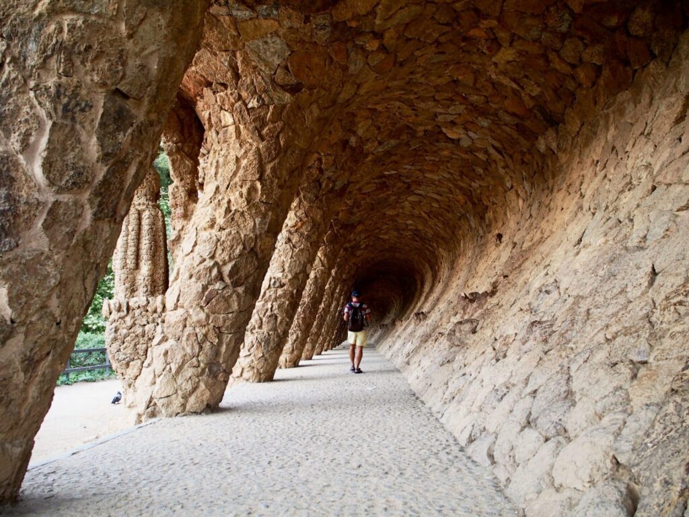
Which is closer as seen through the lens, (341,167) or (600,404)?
(600,404)

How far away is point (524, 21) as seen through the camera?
4.28 metres

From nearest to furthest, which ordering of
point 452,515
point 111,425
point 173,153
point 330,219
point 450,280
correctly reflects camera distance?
point 452,515
point 111,425
point 173,153
point 330,219
point 450,280

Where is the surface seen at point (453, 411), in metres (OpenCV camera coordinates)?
(0.85, 1.19, 4.22)

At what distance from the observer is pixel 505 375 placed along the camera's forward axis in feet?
12.0

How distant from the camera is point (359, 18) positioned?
4.02 metres

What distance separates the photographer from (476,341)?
521cm

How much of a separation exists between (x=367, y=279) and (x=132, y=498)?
2070 cm

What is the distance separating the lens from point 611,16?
3.93 metres

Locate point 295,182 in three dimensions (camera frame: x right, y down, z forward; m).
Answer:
(-0.47, -0.73, 5.23)

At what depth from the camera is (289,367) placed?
10.2m

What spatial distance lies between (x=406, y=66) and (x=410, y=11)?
2.85ft

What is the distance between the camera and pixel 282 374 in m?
8.68

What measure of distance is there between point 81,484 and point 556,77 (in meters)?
4.70

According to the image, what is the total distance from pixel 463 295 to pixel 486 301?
4.19 feet

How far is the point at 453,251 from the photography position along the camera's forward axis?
40.0 feet

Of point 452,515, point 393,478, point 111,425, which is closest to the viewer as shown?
point 452,515

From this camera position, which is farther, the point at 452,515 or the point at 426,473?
the point at 426,473

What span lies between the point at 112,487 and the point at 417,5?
3749 mm

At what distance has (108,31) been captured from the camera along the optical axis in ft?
6.73

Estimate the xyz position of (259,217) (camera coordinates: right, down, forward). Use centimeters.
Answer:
(-77, -38, 491)

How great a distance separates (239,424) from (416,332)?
6461mm

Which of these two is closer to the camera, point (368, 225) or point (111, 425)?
point (111, 425)
